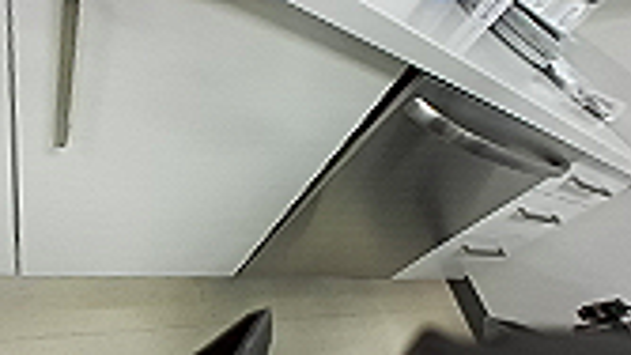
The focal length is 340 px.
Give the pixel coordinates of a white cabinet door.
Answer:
(190, 141)

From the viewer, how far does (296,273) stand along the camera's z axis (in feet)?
3.465

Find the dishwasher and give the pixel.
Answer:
[398,202]

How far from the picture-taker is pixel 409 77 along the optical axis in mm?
521

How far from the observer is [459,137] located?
572 millimetres

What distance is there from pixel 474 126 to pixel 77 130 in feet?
2.065

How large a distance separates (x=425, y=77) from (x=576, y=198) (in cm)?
89.0

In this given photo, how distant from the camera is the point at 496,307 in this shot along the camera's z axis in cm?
139.4

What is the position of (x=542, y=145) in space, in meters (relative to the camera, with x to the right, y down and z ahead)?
(0.495, -0.070, 0.747)

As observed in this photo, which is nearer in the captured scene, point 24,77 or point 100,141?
point 24,77

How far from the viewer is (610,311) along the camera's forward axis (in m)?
0.599

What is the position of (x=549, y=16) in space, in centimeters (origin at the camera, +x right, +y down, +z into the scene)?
(70.0, -48.1, 102.1)

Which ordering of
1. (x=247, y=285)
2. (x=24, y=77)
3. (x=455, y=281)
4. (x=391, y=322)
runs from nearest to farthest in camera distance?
(x=24, y=77) < (x=247, y=285) < (x=391, y=322) < (x=455, y=281)

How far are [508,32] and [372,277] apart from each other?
90.9 centimetres

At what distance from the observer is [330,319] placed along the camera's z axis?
3.770ft

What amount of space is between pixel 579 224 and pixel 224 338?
4.710 ft

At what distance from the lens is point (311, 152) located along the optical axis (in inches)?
24.25

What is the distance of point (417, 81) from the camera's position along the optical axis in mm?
508

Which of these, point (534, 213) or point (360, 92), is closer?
point (360, 92)

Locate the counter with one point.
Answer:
(493,66)
